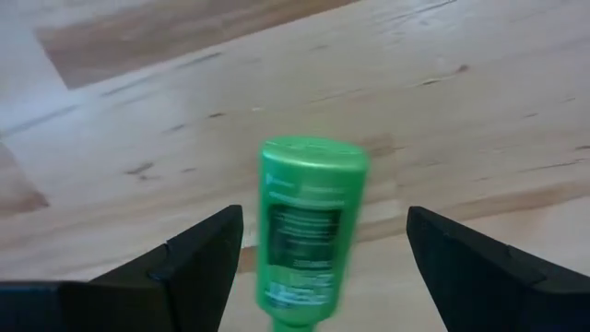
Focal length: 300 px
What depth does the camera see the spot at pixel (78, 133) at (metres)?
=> Close to 0.120 m.
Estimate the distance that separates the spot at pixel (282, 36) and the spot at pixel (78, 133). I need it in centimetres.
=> Roughly 9.1 cm.
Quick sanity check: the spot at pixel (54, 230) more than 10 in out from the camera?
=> Nope.
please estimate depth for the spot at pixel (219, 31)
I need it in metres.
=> 0.103 m or so.
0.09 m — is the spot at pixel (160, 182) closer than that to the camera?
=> Nope.
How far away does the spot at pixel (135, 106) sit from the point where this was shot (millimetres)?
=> Looks like 115 mm.
